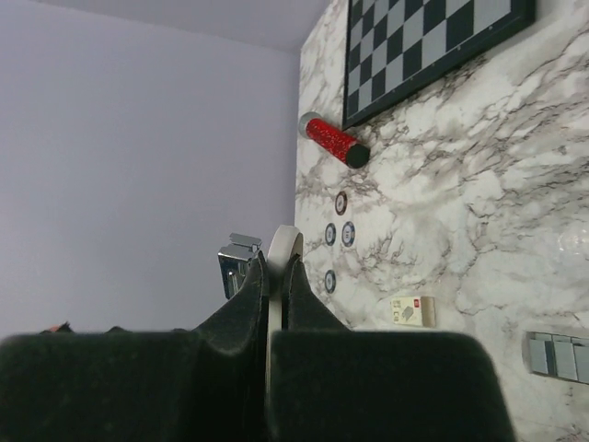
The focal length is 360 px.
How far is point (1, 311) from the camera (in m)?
0.669
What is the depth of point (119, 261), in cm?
73.9
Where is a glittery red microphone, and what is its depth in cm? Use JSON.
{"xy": [336, 142], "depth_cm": 55.0}
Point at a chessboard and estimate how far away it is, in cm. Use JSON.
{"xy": [406, 43], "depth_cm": 41.3}
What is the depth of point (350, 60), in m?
0.555
